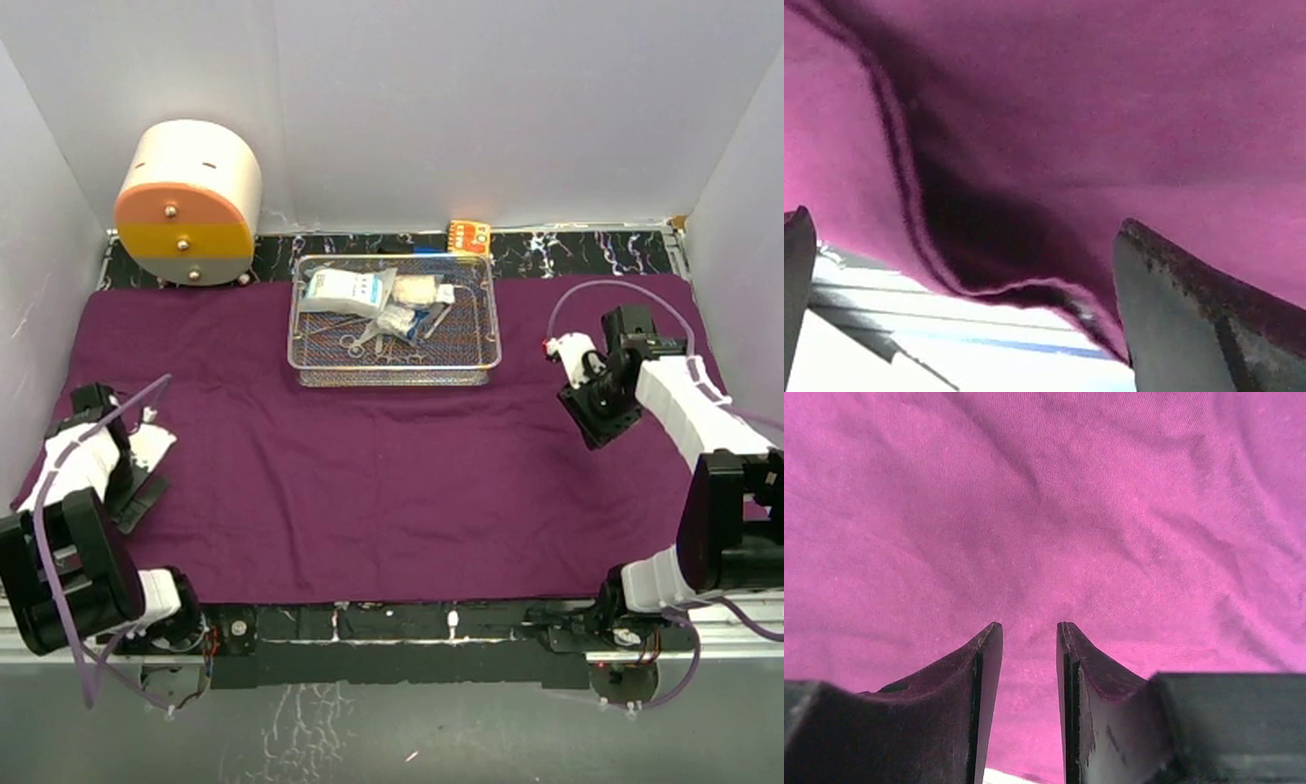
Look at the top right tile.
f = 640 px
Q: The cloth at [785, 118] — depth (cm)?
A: 15.3 centimetres
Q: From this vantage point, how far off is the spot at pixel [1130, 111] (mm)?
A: 133 millimetres
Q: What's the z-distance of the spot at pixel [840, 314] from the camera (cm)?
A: 34.2 centimetres
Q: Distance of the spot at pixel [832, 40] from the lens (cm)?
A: 12.7 centimetres
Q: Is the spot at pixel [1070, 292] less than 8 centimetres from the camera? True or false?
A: False
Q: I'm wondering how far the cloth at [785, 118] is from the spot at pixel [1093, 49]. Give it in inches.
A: 3.2 inches
